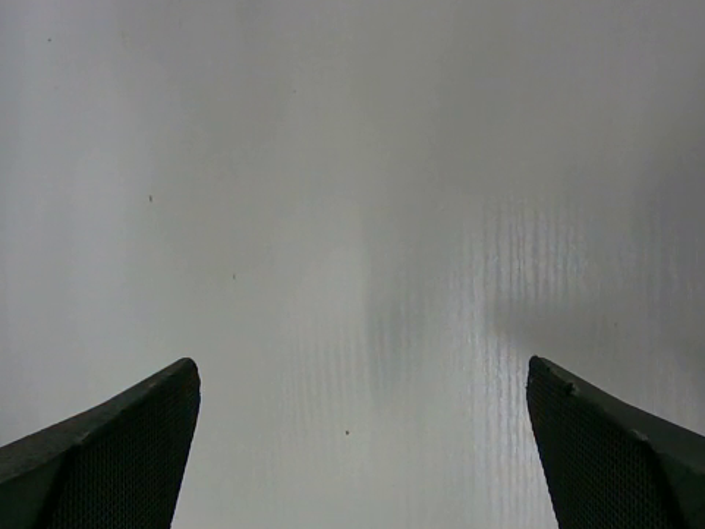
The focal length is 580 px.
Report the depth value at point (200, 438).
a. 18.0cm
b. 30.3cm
b
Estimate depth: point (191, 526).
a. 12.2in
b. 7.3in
a
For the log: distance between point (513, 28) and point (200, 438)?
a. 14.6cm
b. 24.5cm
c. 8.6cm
b
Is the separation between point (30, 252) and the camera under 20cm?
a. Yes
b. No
b
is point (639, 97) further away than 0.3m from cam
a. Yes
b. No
b
